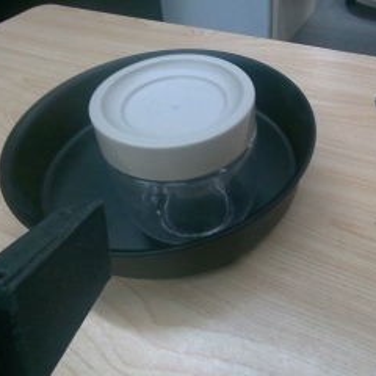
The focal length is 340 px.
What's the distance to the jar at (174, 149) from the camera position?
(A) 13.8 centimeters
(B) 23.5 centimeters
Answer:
(A)
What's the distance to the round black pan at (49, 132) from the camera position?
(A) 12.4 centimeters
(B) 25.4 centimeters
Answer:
(B)
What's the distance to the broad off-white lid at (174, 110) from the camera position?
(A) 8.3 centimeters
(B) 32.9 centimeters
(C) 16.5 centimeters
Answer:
(C)
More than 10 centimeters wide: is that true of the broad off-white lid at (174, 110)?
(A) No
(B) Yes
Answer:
(A)
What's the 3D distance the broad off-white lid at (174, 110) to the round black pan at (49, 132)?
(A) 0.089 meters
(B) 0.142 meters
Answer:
(B)
